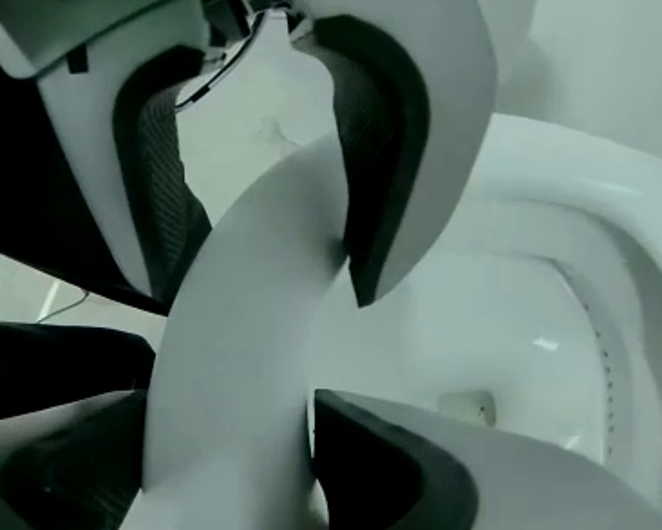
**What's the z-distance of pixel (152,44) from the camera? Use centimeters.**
5.3 cm.

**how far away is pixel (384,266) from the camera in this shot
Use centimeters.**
11.8 cm.

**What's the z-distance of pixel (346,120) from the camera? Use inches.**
4.5 in.

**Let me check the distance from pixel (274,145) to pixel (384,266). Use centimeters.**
81.8 cm.

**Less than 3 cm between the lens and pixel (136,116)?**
Nope.

